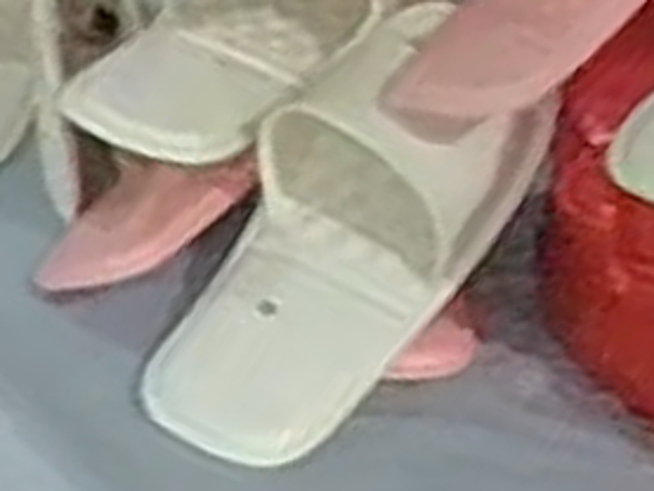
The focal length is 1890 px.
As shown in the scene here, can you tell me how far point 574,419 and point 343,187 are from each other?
15.1cm

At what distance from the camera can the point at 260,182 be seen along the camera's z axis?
2.797 feet

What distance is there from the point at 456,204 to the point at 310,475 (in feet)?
0.450

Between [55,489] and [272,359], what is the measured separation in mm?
116

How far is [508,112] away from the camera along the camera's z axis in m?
0.797

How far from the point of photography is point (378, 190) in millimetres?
850

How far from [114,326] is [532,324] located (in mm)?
183

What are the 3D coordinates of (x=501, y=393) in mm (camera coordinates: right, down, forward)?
(75, 64, 814)

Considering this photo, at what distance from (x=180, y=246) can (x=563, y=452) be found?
0.193m

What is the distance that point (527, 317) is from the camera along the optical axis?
823 mm

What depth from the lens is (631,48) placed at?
800 millimetres

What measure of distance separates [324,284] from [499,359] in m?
0.083

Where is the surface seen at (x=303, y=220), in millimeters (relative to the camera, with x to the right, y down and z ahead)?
(-11, -11, 846)

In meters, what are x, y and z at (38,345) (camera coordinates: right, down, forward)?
(-0.127, 0.044, 0.832)

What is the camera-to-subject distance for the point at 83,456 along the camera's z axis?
2.519 feet

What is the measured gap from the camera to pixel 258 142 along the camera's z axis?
84.5 cm

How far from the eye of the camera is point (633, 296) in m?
0.791

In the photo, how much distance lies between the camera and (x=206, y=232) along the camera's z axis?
2.777 feet
